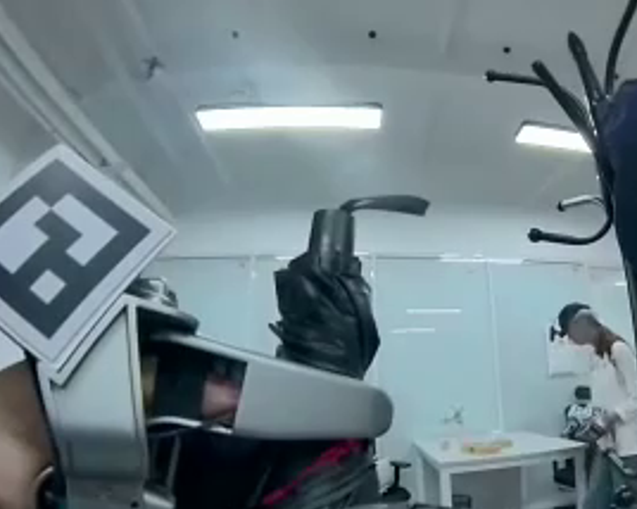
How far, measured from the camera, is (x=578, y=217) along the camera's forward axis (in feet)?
11.298

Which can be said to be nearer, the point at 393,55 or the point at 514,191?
the point at 393,55

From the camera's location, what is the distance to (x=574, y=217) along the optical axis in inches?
135.99

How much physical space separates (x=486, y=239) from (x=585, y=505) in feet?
8.621

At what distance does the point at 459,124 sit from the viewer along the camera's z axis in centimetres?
316.4

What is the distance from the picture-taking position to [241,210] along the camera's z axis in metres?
3.865

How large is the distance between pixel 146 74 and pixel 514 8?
2569 millimetres

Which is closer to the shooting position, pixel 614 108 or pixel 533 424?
pixel 614 108

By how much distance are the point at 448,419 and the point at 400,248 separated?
1685 mm

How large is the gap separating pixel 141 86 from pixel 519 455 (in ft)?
13.096

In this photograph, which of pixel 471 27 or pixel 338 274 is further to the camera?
pixel 471 27

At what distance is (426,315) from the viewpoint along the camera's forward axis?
311.2 cm

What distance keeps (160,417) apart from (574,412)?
11.448ft

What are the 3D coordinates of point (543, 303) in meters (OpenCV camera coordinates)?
(2.189, 0.421, 3.045)

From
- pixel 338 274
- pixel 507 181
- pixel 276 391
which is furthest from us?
pixel 507 181

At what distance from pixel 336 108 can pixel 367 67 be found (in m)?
0.834

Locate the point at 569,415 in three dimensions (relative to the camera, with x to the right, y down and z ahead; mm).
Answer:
(2206, 1392, 2454)

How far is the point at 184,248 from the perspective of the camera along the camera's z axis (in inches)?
146.15

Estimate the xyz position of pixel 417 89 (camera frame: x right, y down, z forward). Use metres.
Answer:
(0.793, -1.461, 2.995)

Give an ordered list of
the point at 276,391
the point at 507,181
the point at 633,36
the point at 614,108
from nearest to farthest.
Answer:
the point at 276,391 → the point at 614,108 → the point at 633,36 → the point at 507,181

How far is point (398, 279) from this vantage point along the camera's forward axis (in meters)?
3.304

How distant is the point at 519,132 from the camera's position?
7.579 feet

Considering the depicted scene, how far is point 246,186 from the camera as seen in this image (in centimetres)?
395.6
